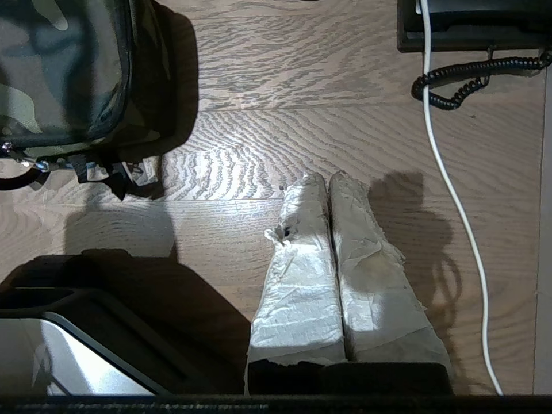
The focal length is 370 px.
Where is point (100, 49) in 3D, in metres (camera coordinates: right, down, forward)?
(-0.181, -0.163, 0.393)

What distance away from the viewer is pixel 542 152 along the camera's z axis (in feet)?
1.70

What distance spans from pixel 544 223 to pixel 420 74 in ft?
0.93

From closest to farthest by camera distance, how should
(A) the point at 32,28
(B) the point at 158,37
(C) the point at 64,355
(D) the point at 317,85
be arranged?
(C) the point at 64,355, (A) the point at 32,28, (B) the point at 158,37, (D) the point at 317,85

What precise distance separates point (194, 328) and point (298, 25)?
18.92 inches

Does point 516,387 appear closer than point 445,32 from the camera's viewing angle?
No

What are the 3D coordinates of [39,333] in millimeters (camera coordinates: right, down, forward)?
(-204, 110, 330)

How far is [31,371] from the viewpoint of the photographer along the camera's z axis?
13.19 inches

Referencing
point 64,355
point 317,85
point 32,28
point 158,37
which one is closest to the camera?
point 64,355

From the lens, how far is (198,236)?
571mm

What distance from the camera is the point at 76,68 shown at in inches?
15.55

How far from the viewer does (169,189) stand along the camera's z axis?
567 millimetres

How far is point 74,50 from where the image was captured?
39.3cm

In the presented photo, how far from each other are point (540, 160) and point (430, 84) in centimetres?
20.2

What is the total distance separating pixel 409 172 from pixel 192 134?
12.73 inches

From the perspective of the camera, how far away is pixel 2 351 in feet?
1.09

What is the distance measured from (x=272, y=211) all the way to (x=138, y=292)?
0.808 ft

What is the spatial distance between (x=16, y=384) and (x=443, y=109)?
586 millimetres

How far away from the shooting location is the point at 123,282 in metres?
0.59

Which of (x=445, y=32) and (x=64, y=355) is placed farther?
(x=445, y=32)

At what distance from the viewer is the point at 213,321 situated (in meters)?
0.58

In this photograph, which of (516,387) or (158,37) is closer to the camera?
(158,37)

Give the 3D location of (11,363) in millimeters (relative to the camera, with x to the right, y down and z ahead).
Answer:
(-231, 137, 334)
